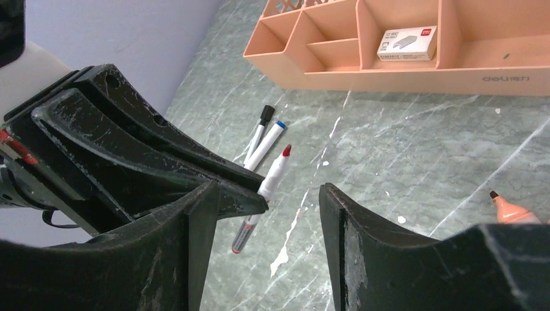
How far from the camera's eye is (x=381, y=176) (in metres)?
0.298

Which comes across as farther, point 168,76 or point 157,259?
point 168,76

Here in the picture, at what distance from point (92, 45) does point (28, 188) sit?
1.841 feet

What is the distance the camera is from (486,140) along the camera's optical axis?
0.817 feet

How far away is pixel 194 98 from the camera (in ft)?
2.100

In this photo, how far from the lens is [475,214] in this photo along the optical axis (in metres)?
0.234

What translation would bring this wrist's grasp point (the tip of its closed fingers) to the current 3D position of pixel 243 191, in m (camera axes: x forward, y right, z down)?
(0.020, -0.016, 0.004)

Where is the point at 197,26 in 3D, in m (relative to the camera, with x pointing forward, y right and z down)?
(0.740, -0.218, -0.337)

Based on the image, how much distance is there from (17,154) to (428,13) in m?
0.333

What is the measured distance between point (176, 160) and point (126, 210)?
1.70 inches

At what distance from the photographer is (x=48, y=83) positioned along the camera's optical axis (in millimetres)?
149

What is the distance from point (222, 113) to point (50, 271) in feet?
1.669

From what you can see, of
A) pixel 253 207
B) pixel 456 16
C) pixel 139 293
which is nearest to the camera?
pixel 139 293

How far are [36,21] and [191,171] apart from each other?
613 millimetres

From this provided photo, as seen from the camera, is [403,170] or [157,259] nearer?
[157,259]

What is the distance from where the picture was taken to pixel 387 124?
1.035ft

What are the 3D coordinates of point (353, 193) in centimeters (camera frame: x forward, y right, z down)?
(31.1, 8.1, 4.3)

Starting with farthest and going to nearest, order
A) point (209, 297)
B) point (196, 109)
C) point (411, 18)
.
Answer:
point (196, 109), point (209, 297), point (411, 18)

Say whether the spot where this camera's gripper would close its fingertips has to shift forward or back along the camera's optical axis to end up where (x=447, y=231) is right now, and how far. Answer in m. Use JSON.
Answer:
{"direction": "forward", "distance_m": 0.093}

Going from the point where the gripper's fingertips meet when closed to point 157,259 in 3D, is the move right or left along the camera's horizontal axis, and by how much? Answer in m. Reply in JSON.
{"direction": "left", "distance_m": 0.027}

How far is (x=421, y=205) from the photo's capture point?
26.3cm

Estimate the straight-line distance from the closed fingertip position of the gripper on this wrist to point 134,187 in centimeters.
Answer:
8.3

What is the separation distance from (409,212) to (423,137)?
0.079 m

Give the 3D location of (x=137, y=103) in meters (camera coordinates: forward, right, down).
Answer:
(0.163, -0.083, -0.029)

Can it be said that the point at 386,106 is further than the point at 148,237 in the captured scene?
Yes

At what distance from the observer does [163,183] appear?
0.164 m

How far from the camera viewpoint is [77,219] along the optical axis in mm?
159
